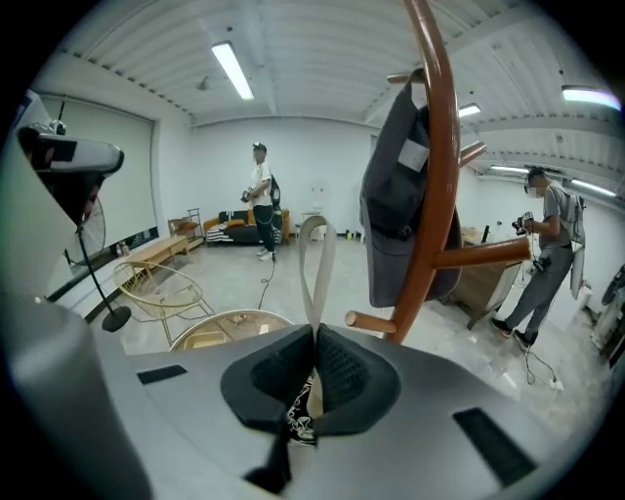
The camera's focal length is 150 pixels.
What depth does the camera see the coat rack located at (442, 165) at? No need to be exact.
about 0.1 m

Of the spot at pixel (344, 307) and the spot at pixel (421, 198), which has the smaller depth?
the spot at pixel (421, 198)

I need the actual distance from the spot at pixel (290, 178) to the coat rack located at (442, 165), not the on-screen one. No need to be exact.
about 3.9 m

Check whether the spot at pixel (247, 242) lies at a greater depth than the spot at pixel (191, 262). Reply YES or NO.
YES

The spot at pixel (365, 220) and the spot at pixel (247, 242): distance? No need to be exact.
about 3.7 m

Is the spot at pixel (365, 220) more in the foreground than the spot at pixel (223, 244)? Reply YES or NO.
YES

